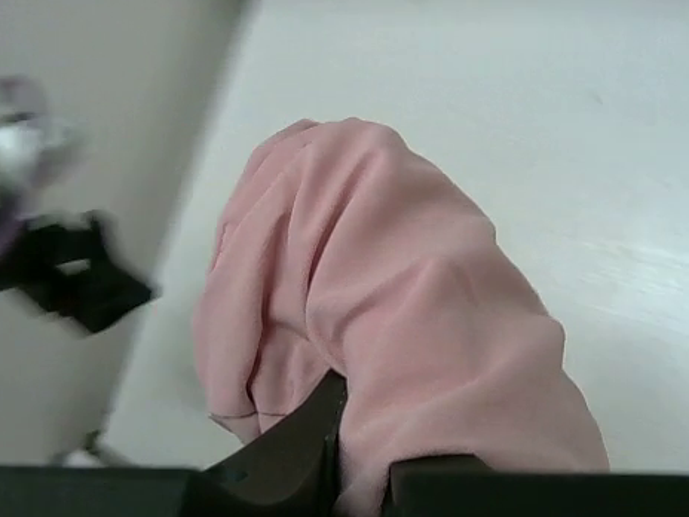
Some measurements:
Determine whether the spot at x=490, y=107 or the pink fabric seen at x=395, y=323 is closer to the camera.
pink fabric seen at x=395, y=323
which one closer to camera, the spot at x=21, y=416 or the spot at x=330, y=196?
spot at x=330, y=196
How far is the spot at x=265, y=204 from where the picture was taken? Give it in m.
0.151
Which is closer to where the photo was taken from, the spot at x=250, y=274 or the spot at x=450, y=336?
spot at x=450, y=336
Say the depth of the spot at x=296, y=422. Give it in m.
0.097
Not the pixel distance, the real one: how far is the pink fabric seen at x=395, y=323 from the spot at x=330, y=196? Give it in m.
0.041
